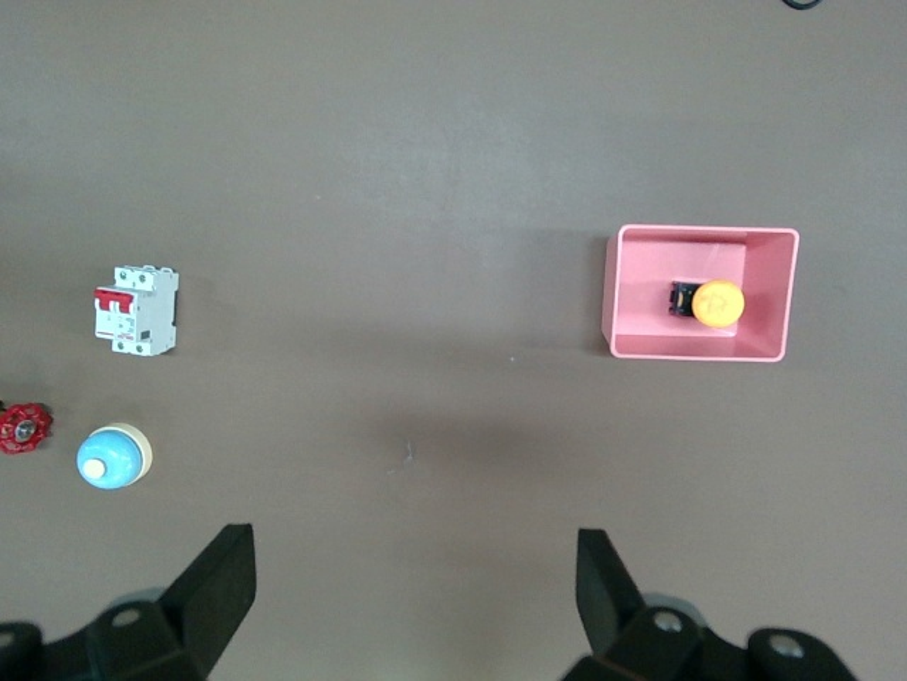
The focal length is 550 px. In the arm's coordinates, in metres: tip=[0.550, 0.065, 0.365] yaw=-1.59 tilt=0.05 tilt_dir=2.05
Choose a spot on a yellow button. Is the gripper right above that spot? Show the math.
Yellow button: pixel (719, 301)
Going straight down, the gripper lands at: (458, 350)
Gap right in the picture ≈ 0.210 m
Gap up in the picture ≈ 0.052 m
Picture right, in the arm's axes = (cos(yaw), sin(yaw)) = (cos(-1.59), sin(-1.59)) = (-0.019, -1.000)
Picture up, in the arm's axes = (-sin(yaw), cos(yaw)) = (1.000, -0.019)
Move = gap right * picture right + gap up * picture up = 0.210 * (-0.019, -1.000) + 0.052 * (1.000, -0.019) = (0.048, -0.211) m
New position = tip + move = (0.550, 0.065) + (0.048, -0.211) = (0.598, -0.146) m
Distance to move = sqrt(0.048^2 + (-0.211)^2) = 0.216 m
Lined up (within 0.02 m)? 0.216 >= 0.02, so no
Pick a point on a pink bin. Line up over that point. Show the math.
Pink bin: pixel (649, 256)
Going straight down, the gripper lands at: (458, 350)
Gap right in the picture ≈ 0.178 m
Gap up in the picture ≈ 0.089 m
Picture right, in the arm's axes = (cos(yaw), sin(yaw)) = (cos(-1.59), sin(-1.59)) = (-0.019, -1.000)
Picture up, in the arm's axes = (-sin(yaw), cos(yaw)) = (1.000, -0.019)
Move = gap right * picture right + gap up * picture up = 0.178 * (-0.019, -1.000) + 0.089 * (1.000, -0.019) = (0.086, -0.180) m
New position = tip + move = (0.550, 0.065) + (0.086, -0.180) = (0.636, -0.115) m
Distance to move = sqrt(0.086^2 + (-0.180)^2) = 0.199 m
Lined up before moving (within 0.02 m)? 0.199 >= 0.02, so no
